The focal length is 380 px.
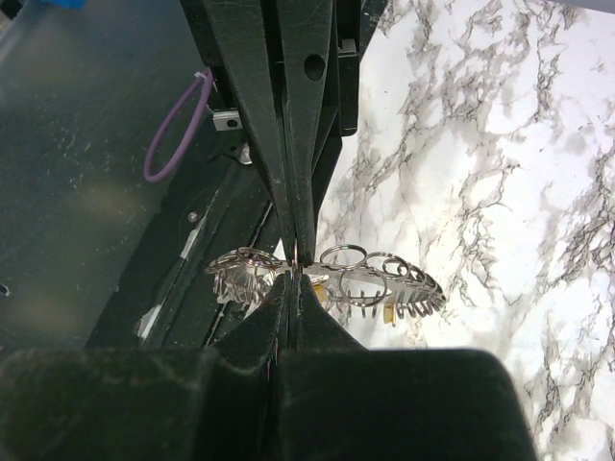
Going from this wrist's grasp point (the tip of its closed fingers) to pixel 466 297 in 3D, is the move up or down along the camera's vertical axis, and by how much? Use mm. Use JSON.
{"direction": "down", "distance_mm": 47}

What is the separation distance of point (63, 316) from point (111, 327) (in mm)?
63

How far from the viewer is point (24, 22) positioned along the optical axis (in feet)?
1.898

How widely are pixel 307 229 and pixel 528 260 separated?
0.327 m

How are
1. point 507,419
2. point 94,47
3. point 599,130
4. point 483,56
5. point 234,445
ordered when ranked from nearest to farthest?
point 507,419, point 234,445, point 599,130, point 483,56, point 94,47

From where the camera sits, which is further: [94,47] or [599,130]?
[94,47]

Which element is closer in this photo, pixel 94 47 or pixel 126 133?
pixel 126 133

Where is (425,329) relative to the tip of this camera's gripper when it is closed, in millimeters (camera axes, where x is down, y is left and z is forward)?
(79, -123, 233)

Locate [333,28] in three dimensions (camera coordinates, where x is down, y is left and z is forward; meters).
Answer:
(-0.078, -0.009, 0.143)

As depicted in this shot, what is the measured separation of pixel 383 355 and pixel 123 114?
56.4 cm

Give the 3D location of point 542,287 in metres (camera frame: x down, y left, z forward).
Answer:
(0.056, -0.238, 0.382)

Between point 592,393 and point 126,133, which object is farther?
point 126,133

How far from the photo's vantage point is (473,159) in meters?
0.433

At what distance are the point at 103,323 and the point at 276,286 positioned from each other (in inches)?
14.71

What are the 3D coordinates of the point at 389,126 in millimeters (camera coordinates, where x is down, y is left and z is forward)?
(-129, -97, 458)

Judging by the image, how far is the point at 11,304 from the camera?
0.438 meters

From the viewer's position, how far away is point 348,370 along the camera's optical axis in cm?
3.3

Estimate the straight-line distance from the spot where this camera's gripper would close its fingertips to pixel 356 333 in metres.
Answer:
0.260

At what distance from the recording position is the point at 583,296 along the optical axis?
1.231 ft

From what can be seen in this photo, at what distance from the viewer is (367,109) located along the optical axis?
46.8 cm

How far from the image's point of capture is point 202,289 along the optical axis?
422 mm

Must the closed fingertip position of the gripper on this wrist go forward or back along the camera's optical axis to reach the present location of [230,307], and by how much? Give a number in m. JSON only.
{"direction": "forward", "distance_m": 0.267}

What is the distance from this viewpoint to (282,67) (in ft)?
0.486

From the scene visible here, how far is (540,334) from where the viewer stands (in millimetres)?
369

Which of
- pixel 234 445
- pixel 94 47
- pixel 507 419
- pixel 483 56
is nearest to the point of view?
pixel 507 419

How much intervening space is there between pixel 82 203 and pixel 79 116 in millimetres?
133

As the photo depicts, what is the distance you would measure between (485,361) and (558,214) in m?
0.448
